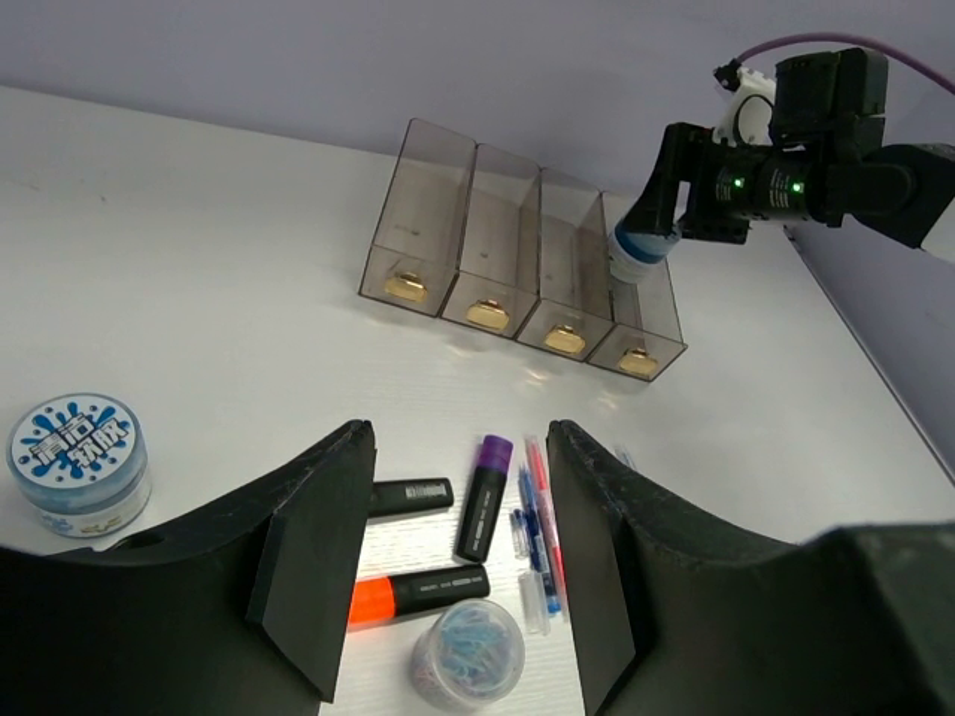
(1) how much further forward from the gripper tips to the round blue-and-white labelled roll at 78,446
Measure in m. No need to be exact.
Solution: 0.09 metres
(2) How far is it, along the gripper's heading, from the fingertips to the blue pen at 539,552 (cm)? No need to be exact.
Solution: 9 centimetres
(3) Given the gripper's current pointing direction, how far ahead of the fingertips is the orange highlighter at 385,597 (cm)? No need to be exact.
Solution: 4 centimetres
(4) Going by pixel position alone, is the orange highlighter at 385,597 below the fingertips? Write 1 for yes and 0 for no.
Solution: 1
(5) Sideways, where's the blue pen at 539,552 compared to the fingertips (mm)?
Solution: right 52 millimetres
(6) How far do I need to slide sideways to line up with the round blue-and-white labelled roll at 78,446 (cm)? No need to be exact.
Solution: left 22 centimetres
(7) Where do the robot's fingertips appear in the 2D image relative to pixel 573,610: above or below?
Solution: above
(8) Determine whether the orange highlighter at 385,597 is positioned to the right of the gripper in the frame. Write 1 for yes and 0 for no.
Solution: 0
